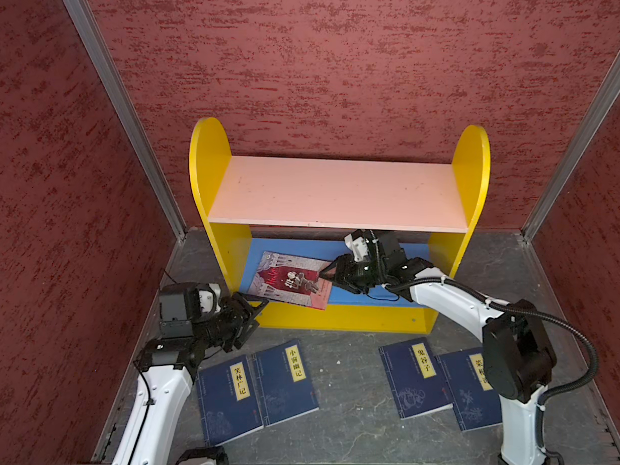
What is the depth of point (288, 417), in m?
0.841
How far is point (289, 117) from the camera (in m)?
0.948
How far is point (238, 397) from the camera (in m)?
0.866
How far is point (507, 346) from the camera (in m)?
0.521
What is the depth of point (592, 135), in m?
0.969
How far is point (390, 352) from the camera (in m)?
0.947
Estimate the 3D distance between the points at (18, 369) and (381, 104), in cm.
93.3
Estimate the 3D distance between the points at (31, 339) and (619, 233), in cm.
127.6
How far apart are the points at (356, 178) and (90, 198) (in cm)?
60.1
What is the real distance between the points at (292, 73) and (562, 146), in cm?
76.7
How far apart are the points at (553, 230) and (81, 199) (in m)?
1.291
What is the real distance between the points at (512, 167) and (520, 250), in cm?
28.4
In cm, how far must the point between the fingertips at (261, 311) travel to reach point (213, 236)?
19.1
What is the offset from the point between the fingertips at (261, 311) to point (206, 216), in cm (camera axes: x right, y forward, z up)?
-7.9, -11.3, 19.1
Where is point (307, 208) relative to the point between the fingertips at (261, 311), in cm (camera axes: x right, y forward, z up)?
10.7, -8.3, 21.1
